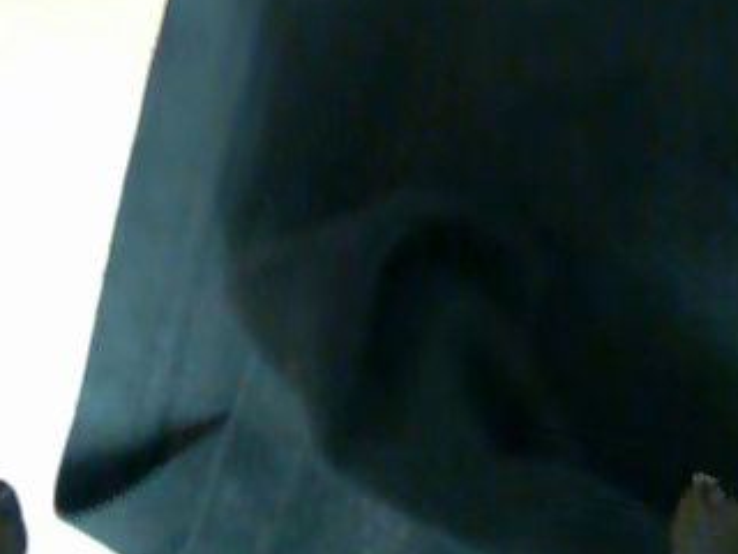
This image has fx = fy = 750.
Give the straight-line distance between the black fabric at <603, 218> and the tool tip. Report lengths in cm. Tell me briefly.
7.1 centimetres, roughly.
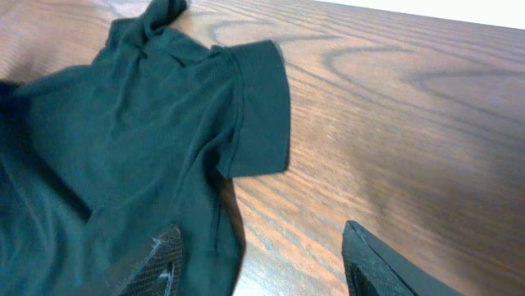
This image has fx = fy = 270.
Give the straight-line distance between the dark cloth at <150, 122> and the tool tip. Report lengths in cm. Tell me briefly.
32.9 centimetres, roughly.
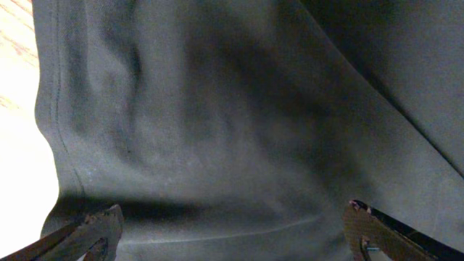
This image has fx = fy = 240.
Give the straight-line distance between the black fabric at <218, 125> and the tool tip. Report lengths in cm. Tell me briefly.
9.8 centimetres, roughly.
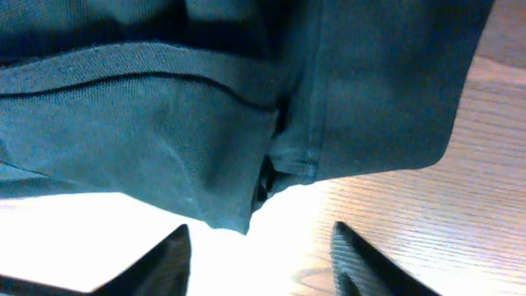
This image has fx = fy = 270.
Give the straight-line distance between the black fabric at <130, 105> and the tool tip. Report lengths in cm. Tell me briefly.
8.9 centimetres, roughly.
